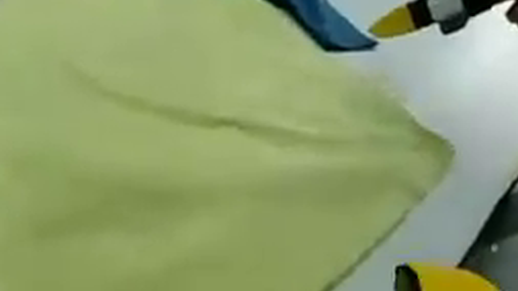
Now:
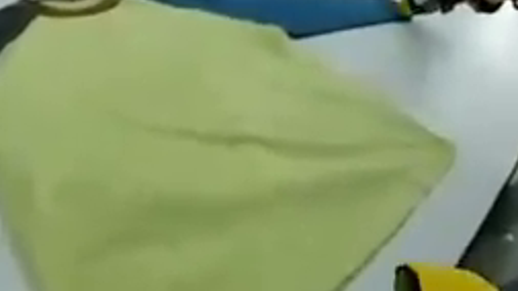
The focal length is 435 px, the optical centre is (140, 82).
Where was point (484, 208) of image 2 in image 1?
[482, 216]
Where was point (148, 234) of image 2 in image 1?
[109, 218]
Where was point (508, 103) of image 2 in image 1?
[513, 108]
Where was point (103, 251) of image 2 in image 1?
[57, 233]
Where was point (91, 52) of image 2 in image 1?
[70, 17]
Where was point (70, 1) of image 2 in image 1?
out of view
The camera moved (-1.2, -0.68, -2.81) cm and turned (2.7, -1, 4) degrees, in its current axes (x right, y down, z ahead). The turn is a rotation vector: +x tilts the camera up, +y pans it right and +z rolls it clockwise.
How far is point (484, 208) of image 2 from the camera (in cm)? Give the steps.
In image 1: (482, 216)
Lens distortion: too large to triangulate
Depth ≈ 27.4 cm
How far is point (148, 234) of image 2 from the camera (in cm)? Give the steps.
In image 1: (109, 218)
Lens distortion: too large to triangulate
Depth ≈ 25.4 cm
